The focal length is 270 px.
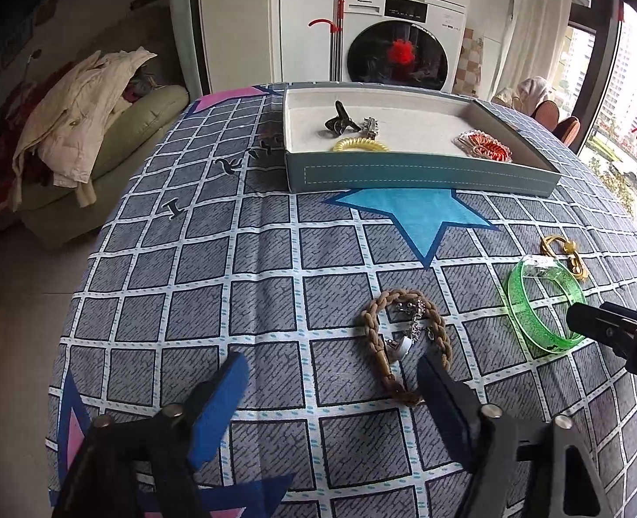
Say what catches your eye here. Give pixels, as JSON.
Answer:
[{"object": "sofa", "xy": [109, 159]}, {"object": "washing machine", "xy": [398, 49]}, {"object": "brown braided bracelet", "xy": [374, 330]}]

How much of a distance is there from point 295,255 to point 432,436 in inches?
5.03

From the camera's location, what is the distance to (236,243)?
175 millimetres

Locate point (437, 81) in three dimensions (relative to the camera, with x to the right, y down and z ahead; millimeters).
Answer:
(584, -923, 1070)

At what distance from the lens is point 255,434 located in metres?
0.103

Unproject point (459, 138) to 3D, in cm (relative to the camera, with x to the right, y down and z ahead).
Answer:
(16.5, -14.9, 26.9)

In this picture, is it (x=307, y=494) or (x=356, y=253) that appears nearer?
(x=307, y=494)

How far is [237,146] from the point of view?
26.8cm

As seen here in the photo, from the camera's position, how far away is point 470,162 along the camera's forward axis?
19.1 centimetres

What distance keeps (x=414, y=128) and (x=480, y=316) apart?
253 millimetres

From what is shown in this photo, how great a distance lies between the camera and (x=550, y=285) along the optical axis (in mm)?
151

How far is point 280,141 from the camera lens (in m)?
0.271

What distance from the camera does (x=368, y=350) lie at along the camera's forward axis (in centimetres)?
12.9

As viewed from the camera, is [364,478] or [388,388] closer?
[364,478]

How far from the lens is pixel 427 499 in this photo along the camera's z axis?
7.7 cm

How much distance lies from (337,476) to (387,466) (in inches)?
0.91

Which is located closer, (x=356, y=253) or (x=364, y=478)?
(x=364, y=478)

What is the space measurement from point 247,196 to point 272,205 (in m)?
0.027
